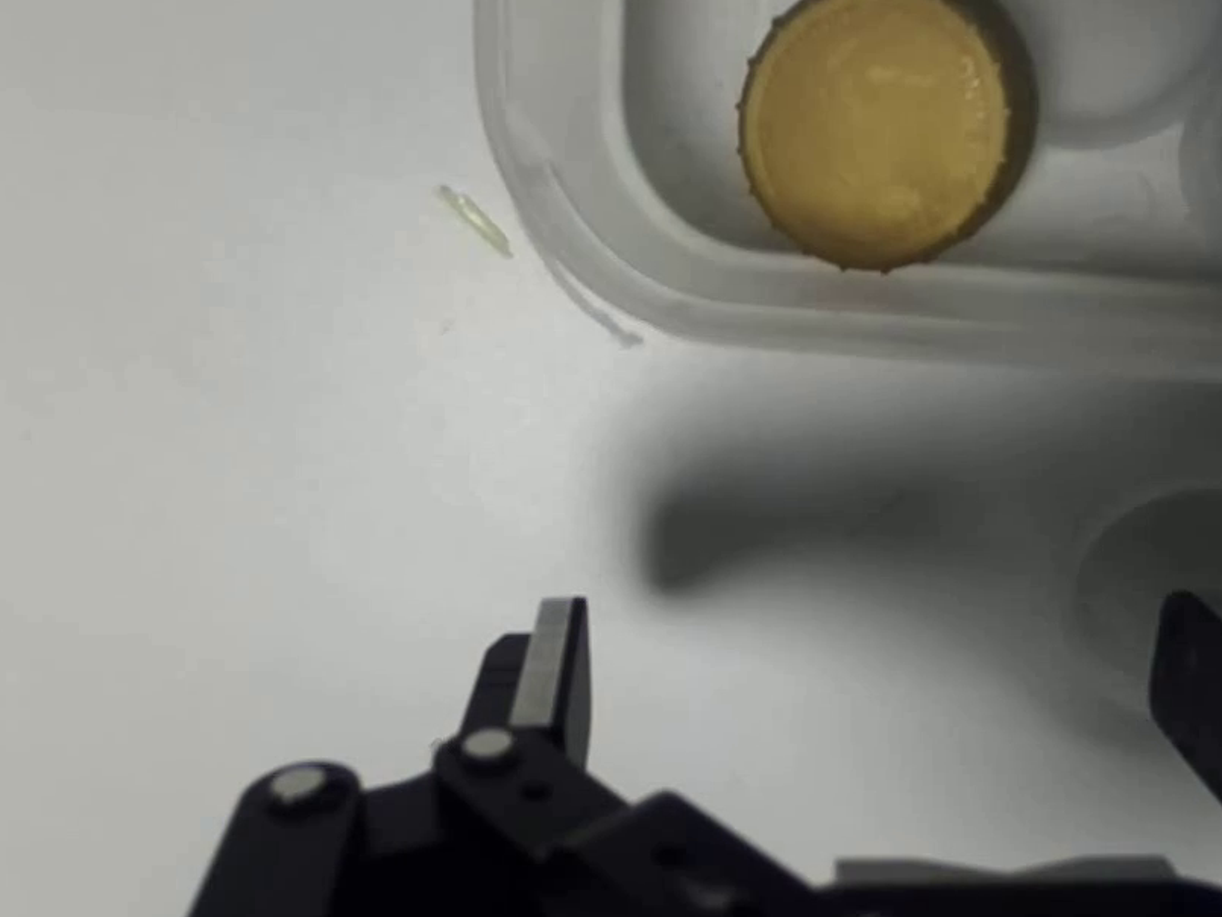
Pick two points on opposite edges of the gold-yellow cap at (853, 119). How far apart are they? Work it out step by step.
True size ≈ 3.9 cm
Edge pixels: (738, 119), (1037, 119)
Apparent size = 1037 - 738 = 299 px
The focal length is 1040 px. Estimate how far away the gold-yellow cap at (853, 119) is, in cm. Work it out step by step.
Distance = focal length * true size / apparent size = 1040 * 3.9 / 299 = 13.6 cm
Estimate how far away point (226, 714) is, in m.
0.205
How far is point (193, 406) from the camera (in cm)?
18.5
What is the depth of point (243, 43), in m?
0.164
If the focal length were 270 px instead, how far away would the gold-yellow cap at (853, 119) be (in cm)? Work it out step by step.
Distance = focal length * true size / apparent size = 270 * 3.9 / 299 = 3.5 cm
